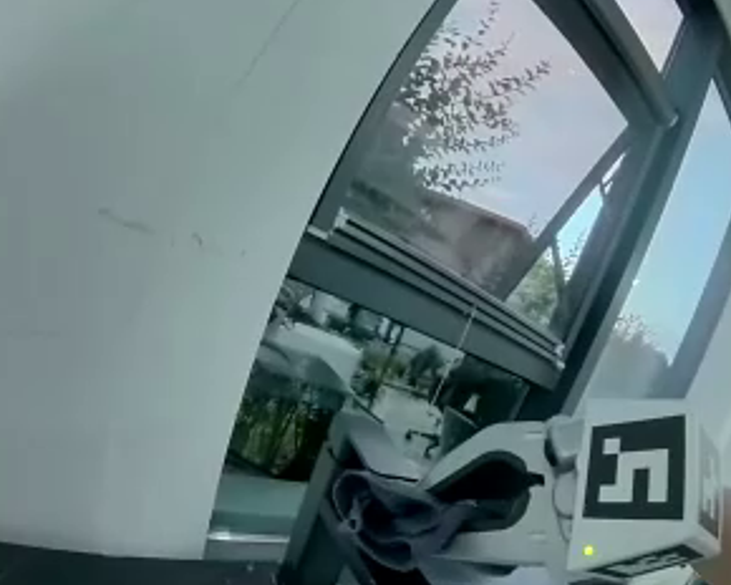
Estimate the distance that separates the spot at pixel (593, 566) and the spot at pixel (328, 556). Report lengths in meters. 0.23 m
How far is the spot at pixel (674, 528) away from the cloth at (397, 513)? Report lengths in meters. 0.16 m
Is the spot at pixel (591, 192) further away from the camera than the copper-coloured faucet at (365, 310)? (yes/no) not in this picture
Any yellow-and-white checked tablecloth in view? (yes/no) no
